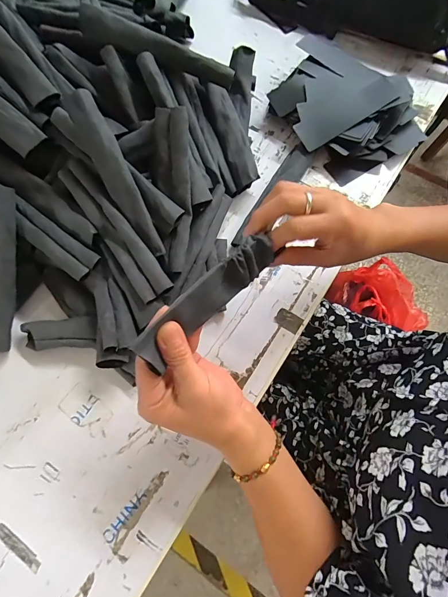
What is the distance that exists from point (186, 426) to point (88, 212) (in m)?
0.263

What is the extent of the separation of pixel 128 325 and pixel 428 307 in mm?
1138

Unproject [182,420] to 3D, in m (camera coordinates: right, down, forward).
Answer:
(-0.031, 0.098, 0.276)

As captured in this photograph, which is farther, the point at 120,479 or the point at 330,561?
the point at 120,479

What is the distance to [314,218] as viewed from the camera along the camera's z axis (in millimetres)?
276

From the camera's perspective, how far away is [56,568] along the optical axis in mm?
353

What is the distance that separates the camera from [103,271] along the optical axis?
0.399 meters

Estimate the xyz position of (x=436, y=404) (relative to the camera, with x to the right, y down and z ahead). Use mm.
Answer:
(180, 89, 268)

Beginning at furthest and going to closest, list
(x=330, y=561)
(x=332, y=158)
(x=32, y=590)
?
(x=332, y=158) → (x=32, y=590) → (x=330, y=561)

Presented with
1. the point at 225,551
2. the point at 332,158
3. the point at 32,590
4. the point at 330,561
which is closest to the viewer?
the point at 330,561

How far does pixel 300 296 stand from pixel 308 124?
9.64 inches

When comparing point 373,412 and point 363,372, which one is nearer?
point 373,412

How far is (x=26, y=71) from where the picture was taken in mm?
377

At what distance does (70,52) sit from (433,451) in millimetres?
570

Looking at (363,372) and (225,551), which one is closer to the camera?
(363,372)

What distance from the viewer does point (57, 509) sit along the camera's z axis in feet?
1.208

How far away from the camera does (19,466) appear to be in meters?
0.385

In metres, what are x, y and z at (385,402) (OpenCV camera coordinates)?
(0.165, 0.104, 0.323)

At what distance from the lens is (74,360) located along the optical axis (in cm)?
41.3

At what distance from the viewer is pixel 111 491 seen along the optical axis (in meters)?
0.366

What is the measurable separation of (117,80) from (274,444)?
44.7 centimetres

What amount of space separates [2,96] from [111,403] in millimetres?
364

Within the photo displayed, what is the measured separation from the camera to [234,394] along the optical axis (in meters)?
0.308
